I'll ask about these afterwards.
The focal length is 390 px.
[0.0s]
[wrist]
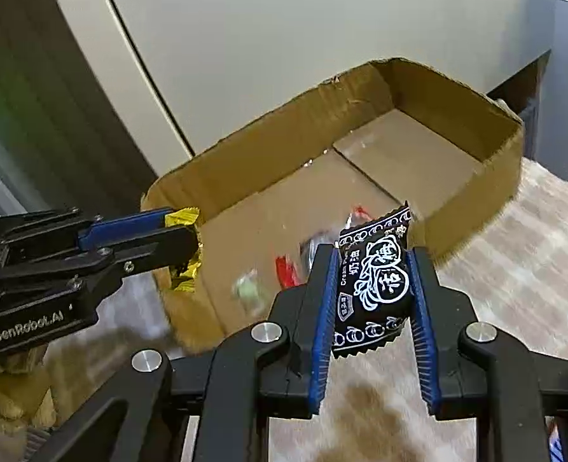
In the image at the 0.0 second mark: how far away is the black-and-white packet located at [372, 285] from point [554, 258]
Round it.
0.18 m.
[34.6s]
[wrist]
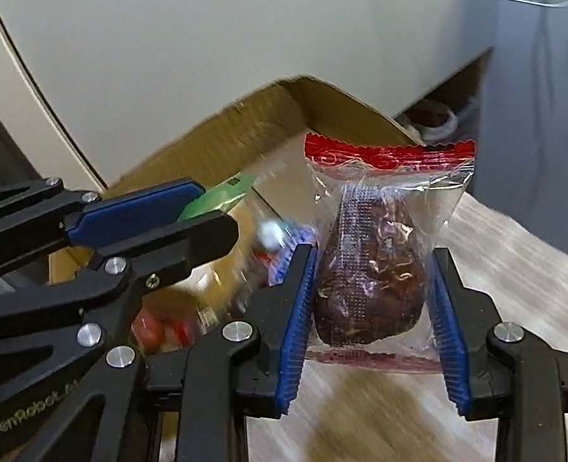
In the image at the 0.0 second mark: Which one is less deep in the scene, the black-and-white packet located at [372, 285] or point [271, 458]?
The black-and-white packet located at [372, 285].
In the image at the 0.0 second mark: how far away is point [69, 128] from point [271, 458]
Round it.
0.41 m.
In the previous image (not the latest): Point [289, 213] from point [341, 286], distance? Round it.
0.21 m.
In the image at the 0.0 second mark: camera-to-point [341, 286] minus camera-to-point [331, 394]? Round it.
-0.11 m.
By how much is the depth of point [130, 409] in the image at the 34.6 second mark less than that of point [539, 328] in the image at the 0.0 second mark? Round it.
0.13 m.
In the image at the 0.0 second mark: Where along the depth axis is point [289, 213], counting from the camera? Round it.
0.32 m.
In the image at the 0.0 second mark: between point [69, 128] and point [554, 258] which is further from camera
Point [69, 128].
